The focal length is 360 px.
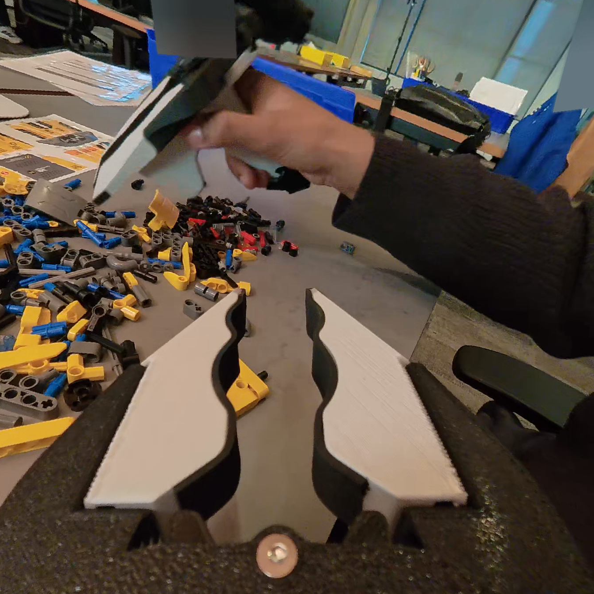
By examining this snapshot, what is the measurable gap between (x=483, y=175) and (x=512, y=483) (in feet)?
0.944

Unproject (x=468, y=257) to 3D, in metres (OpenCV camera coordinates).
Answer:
(0.138, -0.029, 0.299)

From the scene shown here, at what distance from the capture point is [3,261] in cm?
20.8

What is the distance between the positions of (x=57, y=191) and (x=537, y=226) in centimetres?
36.6

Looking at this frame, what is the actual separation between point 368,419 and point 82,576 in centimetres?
5.8

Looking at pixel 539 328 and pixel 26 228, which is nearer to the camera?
pixel 26 228

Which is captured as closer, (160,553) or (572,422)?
(160,553)

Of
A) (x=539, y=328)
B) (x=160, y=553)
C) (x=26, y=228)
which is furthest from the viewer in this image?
(x=539, y=328)

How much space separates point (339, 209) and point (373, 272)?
7.2cm

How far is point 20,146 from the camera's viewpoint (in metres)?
0.354

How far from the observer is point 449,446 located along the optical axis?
0.235ft

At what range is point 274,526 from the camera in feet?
0.451

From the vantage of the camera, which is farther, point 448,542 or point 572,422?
point 572,422

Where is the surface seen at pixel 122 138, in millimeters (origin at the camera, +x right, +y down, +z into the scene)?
(-132, -117, 274)

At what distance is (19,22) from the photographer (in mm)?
3317

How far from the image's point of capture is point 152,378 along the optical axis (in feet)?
0.283

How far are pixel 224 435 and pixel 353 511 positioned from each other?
30 mm

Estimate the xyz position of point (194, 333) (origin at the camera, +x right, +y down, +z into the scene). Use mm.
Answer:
(-31, 12, 104)

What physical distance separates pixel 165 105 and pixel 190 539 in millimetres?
250

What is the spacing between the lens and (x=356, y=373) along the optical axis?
0.091m

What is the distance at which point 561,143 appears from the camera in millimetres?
1661

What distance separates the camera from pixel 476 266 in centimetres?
30.1

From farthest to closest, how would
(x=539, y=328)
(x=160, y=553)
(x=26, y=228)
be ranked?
(x=539, y=328) > (x=26, y=228) > (x=160, y=553)
